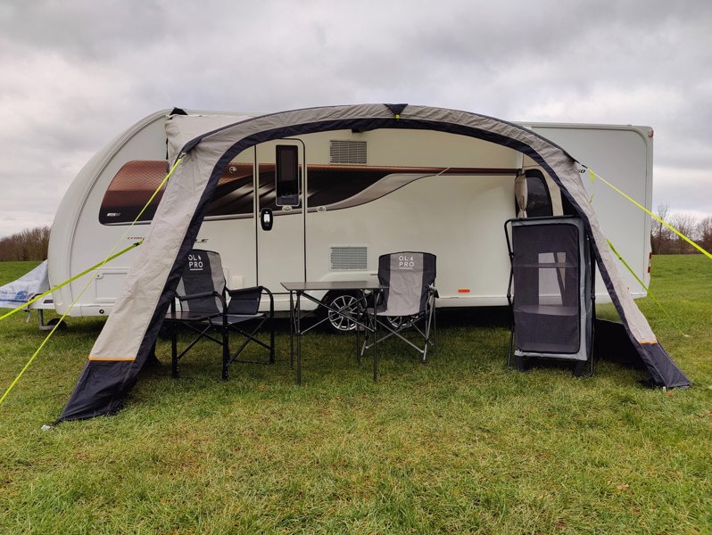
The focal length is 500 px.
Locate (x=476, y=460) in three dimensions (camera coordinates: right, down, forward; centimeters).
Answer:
(59, 94, 243)

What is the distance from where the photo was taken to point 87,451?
2.56 metres

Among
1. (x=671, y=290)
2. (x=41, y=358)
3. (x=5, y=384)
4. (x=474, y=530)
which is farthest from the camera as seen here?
(x=671, y=290)

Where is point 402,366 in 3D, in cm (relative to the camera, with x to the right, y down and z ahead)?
(39, 83, 416)

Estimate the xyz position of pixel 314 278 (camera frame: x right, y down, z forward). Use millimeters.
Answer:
(-433, 116, 5199)

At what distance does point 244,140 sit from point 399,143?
225cm

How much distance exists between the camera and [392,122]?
145 inches

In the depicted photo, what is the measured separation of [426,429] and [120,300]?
2.04m

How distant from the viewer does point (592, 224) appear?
3.67m

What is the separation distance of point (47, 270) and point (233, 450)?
3672 millimetres

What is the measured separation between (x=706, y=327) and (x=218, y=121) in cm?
567

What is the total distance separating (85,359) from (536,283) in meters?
3.98

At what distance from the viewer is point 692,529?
1.91 m

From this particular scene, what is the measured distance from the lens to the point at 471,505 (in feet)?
6.70

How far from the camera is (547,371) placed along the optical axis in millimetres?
4004

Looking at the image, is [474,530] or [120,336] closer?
[474,530]

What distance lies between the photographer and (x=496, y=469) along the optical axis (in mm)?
2346

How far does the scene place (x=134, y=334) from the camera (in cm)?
315

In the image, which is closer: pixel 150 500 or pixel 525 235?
pixel 150 500

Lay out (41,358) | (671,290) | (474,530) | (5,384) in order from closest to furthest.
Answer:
(474,530)
(5,384)
(41,358)
(671,290)

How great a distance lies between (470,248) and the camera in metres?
5.45

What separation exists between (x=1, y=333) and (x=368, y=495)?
17.9 ft

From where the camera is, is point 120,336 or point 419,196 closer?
point 120,336
